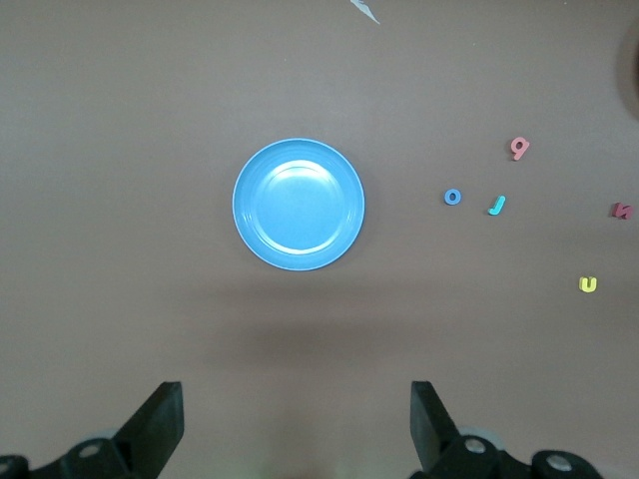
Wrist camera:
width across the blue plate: 19.5cm
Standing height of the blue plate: 1.8cm
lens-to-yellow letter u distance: 62.1cm
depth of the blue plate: 59.4cm
